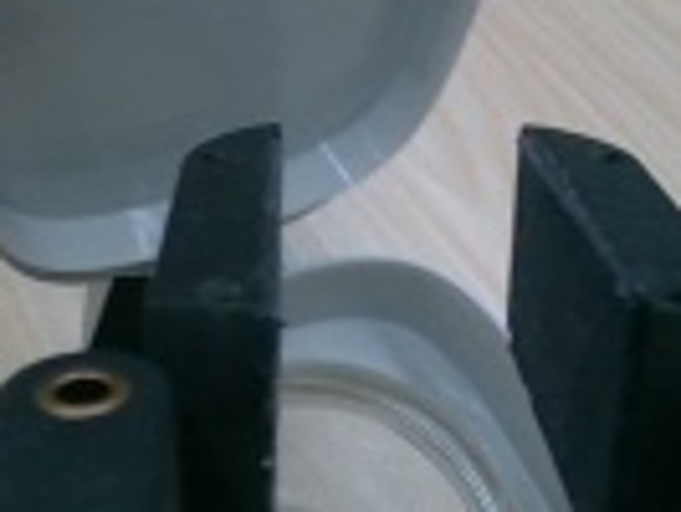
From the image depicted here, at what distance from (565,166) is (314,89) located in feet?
0.267

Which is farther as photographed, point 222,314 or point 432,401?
point 432,401

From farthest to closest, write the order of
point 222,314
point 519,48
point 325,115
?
point 519,48
point 325,115
point 222,314

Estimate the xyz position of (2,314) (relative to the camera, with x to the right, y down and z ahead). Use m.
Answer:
(-0.084, 0.014, 0.277)

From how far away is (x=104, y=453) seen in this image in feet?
0.219

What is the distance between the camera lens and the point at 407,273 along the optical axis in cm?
18.4

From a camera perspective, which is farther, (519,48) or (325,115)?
(519,48)

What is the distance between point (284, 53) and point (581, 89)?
220mm

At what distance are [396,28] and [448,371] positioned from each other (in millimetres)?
59

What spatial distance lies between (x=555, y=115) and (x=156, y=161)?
213 millimetres

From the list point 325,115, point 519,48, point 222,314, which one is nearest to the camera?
point 222,314

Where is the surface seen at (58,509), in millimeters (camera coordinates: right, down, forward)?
(-16, 14, 62)

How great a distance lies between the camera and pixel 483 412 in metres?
0.188

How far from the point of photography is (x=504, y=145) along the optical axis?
1.126 ft

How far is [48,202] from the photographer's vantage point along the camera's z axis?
0.162 meters

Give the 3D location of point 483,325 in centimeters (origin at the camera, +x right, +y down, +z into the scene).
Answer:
(2.3, 1.1, 18.3)

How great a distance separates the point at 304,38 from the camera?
0.534ft

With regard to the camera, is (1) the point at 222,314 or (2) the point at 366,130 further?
(2) the point at 366,130

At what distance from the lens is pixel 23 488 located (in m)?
0.064

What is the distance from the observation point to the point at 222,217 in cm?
8.8

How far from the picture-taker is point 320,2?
0.521 feet
